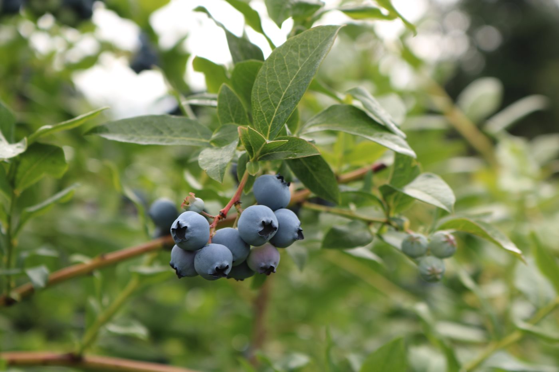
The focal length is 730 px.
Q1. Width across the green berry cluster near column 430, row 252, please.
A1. 21 mm.

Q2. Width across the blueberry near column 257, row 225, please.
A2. 14 mm.

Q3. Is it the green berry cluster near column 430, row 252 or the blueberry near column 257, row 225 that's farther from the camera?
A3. The green berry cluster.

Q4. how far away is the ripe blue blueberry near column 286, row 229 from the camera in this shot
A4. 261 mm.

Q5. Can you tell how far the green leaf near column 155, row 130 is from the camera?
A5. 281 mm.

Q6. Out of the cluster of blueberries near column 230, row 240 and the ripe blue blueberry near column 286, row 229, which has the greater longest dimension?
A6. The cluster of blueberries.

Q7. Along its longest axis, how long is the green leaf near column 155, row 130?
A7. 47 mm.

